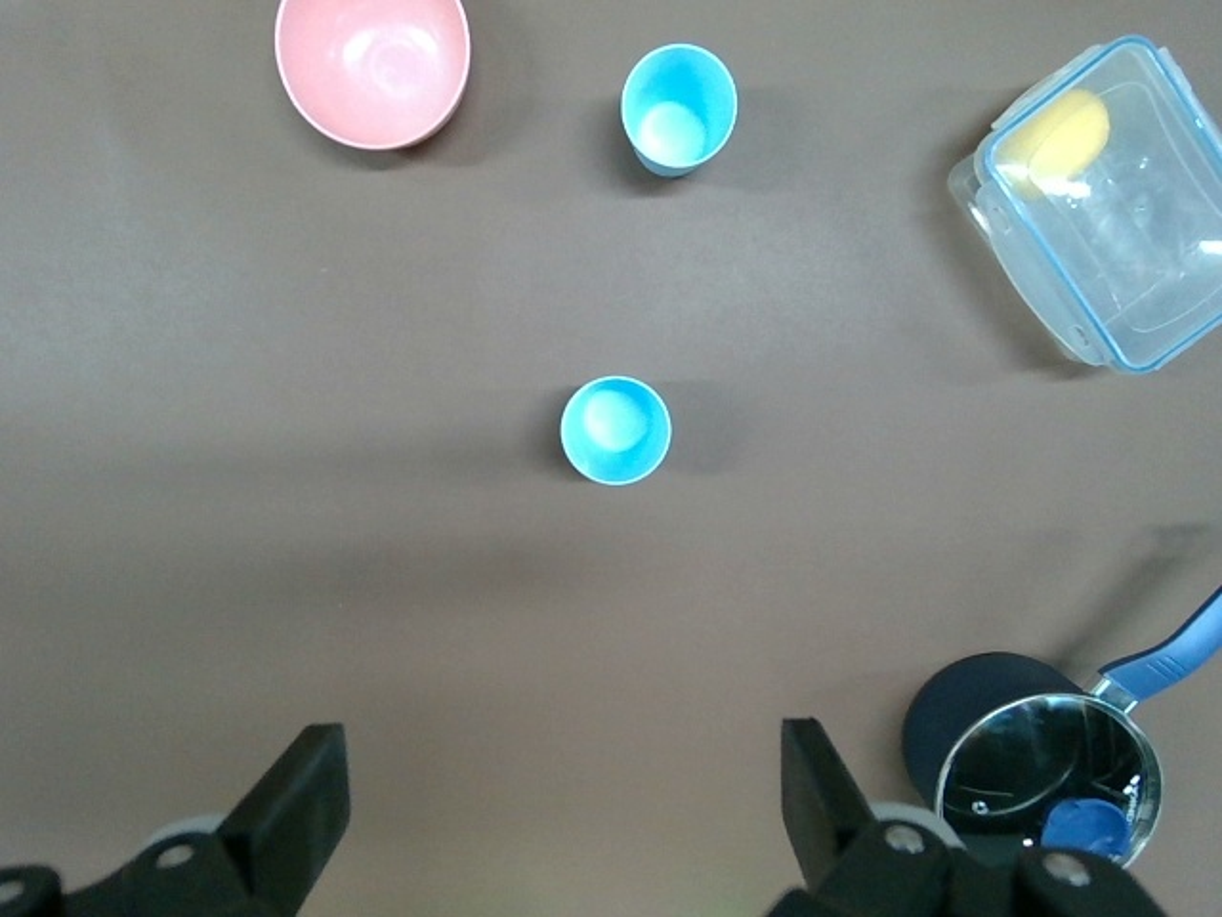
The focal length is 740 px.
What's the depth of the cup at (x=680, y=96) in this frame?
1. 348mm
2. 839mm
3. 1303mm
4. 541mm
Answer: 4
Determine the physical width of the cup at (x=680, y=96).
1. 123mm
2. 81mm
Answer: 2
